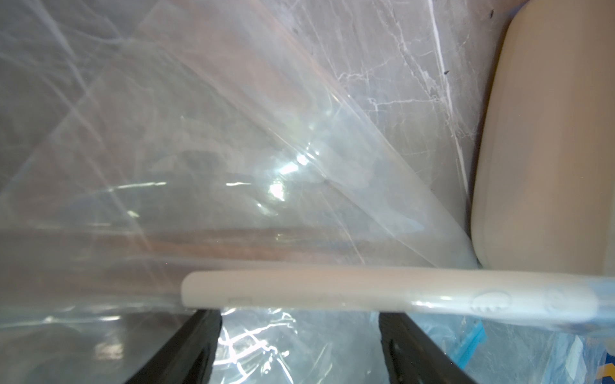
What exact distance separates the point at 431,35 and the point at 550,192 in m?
0.12

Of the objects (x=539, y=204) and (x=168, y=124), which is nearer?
(x=168, y=124)

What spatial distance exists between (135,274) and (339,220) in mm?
97

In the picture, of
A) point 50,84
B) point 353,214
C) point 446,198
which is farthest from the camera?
point 446,198

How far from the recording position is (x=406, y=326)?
0.258 feet

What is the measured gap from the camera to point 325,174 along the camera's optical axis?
0.391 ft

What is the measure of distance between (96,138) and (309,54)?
96mm

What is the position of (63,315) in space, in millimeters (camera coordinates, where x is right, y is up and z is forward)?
(-86, -41, 73)

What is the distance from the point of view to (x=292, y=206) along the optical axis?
0.11m

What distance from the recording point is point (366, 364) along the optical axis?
14.6 centimetres

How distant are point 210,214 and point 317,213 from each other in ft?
0.18

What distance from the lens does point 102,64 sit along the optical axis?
2.85 inches

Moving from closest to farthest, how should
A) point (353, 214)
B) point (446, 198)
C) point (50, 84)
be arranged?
point (50, 84) → point (353, 214) → point (446, 198)

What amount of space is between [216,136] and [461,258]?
0.21 meters

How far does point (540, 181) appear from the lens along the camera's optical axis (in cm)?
14.0

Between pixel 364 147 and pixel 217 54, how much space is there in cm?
8.8

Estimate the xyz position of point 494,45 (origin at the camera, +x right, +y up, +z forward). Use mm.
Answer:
(160, 118, 189)

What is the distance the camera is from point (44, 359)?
72mm

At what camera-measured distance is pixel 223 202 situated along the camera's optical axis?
9.5 centimetres

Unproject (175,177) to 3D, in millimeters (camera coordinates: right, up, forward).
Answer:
(-54, 6, 86)

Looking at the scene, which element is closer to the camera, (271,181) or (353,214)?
(271,181)

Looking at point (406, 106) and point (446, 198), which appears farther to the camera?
point (446, 198)

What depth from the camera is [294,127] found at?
0.11 m
